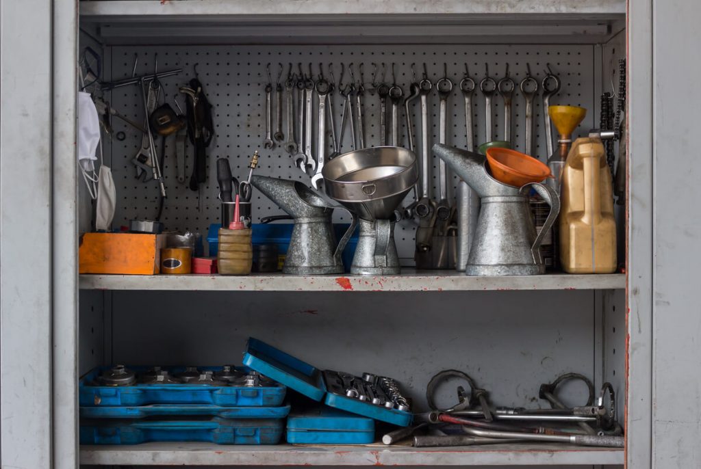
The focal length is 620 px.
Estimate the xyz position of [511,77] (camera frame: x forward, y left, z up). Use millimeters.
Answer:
(1699, -440, 428)

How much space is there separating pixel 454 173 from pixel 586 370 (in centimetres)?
65

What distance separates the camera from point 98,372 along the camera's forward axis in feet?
5.06

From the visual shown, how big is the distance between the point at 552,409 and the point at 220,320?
920 mm

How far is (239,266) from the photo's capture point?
134 centimetres

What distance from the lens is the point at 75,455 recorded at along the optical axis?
4.13 feet

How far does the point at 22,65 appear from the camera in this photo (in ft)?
4.05

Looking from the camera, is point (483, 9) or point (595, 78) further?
point (595, 78)

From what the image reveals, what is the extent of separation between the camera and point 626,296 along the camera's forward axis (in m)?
1.28

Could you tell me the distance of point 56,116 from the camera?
4.11 feet

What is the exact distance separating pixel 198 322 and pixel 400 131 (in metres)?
0.76

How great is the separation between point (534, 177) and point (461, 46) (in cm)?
56

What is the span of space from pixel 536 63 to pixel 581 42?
13cm

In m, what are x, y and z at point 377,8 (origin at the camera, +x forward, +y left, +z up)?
(1.27, -0.06, 0.46)

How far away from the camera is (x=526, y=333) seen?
1.71 metres

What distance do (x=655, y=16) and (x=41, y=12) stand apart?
1220mm

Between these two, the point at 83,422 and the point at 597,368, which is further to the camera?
the point at 597,368

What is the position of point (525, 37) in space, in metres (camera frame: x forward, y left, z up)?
(1.63, -0.46, 0.52)

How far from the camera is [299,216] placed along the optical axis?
4.66ft

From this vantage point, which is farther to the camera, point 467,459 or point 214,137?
point 214,137

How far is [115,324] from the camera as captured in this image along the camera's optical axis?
1.71 m
